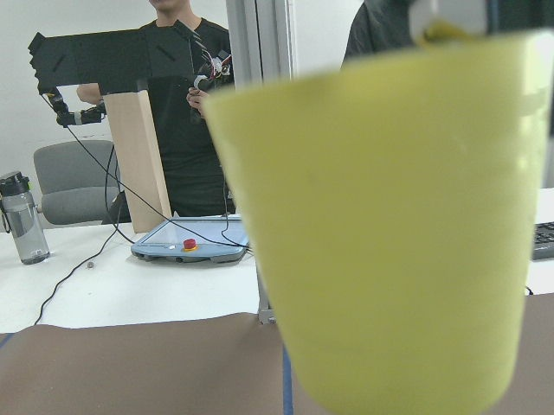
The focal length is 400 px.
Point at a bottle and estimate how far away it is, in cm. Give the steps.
Location: (20, 215)
Edge pixels: (7, 174), (33, 263)
Size in the image = √((33 - 7)² + (263 - 174)²) = 93 px
Physical size ≈ 23.5 cm
Depth = focal length · physical size / size in the image = 400 · 23.5 / 93 = 101.1 cm
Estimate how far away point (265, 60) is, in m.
0.43
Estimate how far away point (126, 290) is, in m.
0.88
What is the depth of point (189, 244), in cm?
96.1
